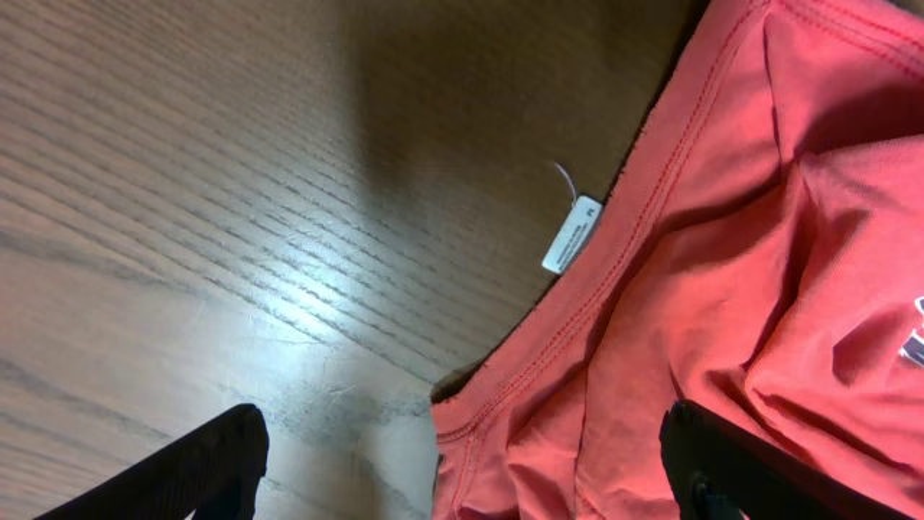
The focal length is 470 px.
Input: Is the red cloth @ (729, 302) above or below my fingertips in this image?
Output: In the image, the red cloth @ (729, 302) is above the fingertips.
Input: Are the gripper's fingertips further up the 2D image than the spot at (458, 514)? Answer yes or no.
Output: Yes.
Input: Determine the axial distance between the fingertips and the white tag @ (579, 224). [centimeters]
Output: I'd say 10.2 cm.
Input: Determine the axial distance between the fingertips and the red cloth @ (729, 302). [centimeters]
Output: I'd say 7.7 cm.
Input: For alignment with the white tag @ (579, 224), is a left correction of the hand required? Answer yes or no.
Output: no
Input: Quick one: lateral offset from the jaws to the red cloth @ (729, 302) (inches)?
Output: It comes to 3.8 in right.
